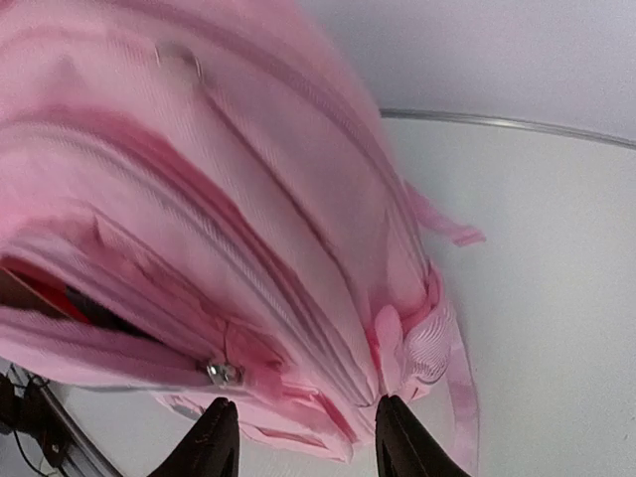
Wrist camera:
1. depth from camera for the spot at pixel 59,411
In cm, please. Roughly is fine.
43 cm
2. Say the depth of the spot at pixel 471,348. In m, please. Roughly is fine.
0.33 m
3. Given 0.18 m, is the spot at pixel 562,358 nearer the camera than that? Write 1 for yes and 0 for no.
0
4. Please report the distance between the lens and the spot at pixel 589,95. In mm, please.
390 mm
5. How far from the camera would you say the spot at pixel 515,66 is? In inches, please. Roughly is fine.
17 in
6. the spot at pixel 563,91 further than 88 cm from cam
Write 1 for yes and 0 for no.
0
